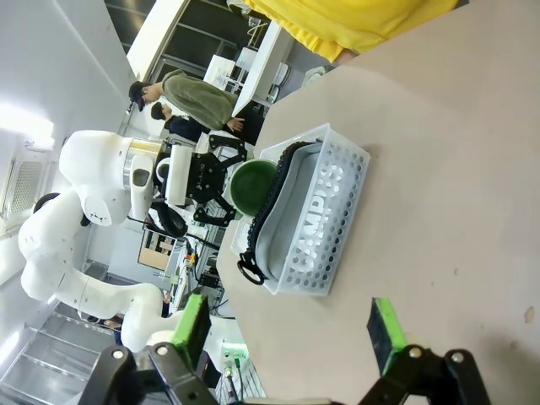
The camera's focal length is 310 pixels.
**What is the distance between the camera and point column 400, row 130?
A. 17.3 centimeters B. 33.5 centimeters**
B

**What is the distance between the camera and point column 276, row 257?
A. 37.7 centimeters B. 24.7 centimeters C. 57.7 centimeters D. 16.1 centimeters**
A

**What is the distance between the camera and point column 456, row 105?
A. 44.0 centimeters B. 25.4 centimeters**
B

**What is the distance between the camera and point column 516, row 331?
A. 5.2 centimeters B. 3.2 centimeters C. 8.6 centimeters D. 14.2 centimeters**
D

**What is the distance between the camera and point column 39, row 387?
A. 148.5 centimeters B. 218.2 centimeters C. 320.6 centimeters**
B

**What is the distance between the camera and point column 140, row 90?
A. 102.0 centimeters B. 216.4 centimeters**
B

